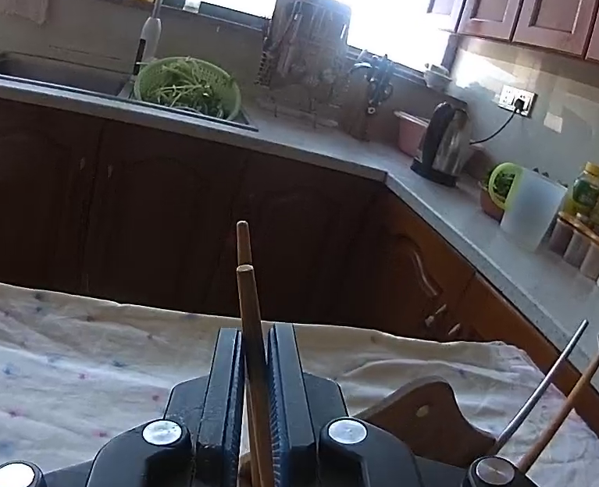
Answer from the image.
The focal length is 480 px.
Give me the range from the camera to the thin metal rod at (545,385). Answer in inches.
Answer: 8.9 inches
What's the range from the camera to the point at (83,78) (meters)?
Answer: 1.273 meters
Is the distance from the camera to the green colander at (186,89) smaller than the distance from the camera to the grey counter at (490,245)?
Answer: No
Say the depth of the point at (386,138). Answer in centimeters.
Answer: 163.2 centimeters
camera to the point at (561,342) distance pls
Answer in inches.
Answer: 25.4 inches
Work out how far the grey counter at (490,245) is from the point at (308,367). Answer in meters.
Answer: 0.604 meters
